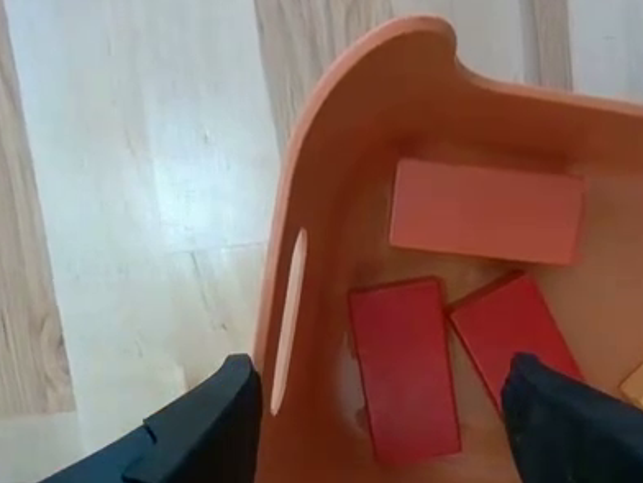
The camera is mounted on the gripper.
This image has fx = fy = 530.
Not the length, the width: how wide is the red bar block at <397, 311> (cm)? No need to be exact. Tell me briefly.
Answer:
That'd be about 3 cm.
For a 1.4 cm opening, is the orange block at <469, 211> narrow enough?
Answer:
No
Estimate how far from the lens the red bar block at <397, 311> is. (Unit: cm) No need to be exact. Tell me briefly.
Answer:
I'd estimate 18 cm.
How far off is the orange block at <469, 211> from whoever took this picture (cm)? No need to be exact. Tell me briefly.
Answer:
Roughly 18 cm from the viewpoint.
